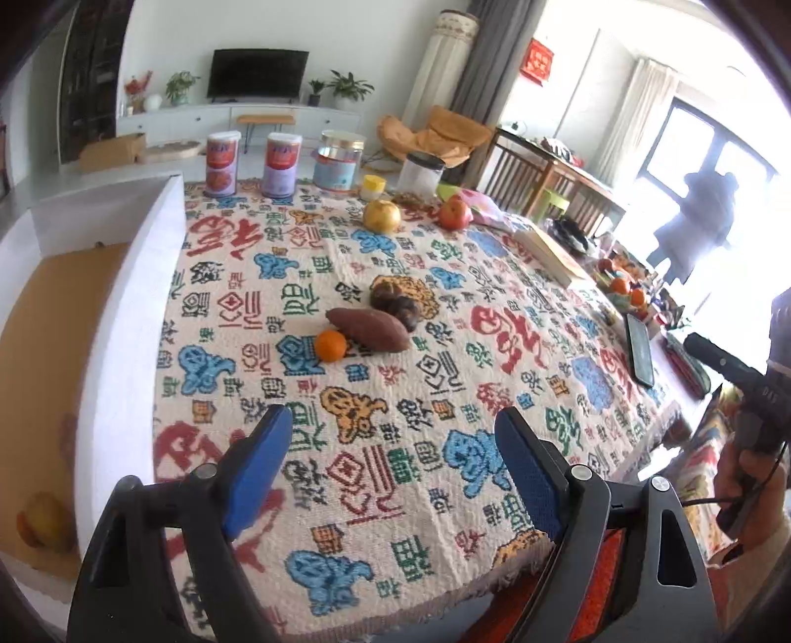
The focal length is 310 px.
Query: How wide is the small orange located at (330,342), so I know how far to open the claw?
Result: 31 mm.
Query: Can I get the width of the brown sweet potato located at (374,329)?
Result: 38 mm.
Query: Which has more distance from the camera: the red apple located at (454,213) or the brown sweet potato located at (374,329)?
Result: The red apple.
